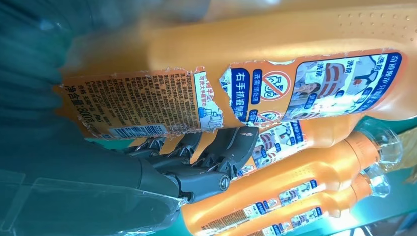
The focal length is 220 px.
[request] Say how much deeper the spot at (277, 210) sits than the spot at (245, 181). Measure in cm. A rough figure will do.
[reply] 6 cm
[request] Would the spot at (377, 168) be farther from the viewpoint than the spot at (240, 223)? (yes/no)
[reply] yes
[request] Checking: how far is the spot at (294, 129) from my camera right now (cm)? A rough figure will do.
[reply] 21 cm
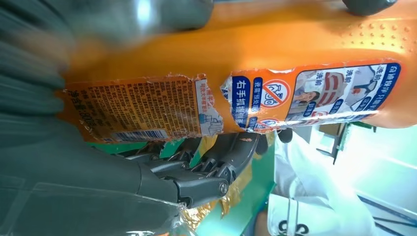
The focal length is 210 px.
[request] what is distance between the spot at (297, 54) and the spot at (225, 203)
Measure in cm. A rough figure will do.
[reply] 56 cm
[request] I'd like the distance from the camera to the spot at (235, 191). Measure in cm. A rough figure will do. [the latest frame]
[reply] 63 cm
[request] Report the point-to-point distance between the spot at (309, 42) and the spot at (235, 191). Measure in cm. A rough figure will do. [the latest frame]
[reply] 59 cm
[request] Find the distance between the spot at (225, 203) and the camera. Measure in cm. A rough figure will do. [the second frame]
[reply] 59 cm
